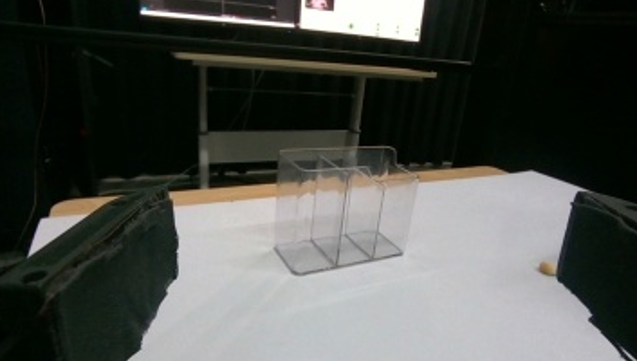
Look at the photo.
Of the surface at (0, 165) and the lit monitor at (280, 0), the more distant from the viewpoint is the lit monitor at (280, 0).
Measured from the camera, the surface at (302, 35) sits behind the surface at (27, 105) by 0.5 m.
In this image, the depth of the organiser at (345, 210) is roughly 0.4 m.
Of the pair the surface at (300, 156) and the surface at (509, 89), the one farther out is the surface at (509, 89).
Seen from the camera, the surface at (165, 309) lies at a depth of 0.3 m.
